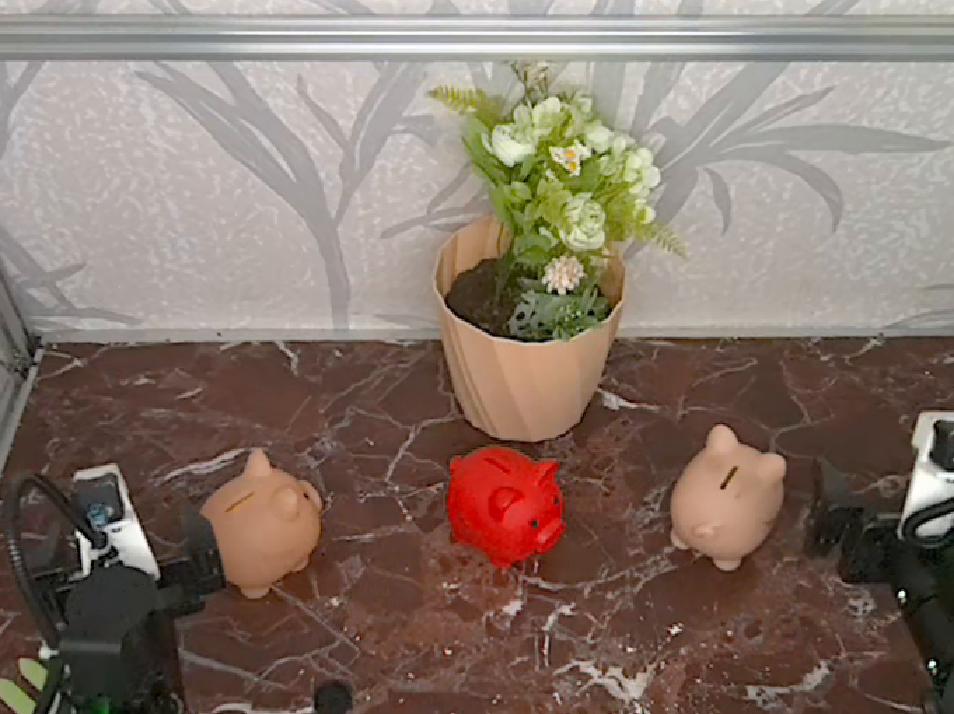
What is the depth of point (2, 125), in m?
1.049
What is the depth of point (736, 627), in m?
0.988
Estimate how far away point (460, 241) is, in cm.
109.2
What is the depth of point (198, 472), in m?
1.109
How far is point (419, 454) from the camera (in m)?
1.120
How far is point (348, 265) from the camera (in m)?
1.200
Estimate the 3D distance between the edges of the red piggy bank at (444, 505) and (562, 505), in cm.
11.1
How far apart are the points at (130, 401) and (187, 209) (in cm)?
22.6
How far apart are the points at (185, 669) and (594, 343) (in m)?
0.493
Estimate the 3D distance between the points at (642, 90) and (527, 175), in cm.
17.7
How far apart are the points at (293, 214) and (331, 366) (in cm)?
17.9
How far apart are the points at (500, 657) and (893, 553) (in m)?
0.379
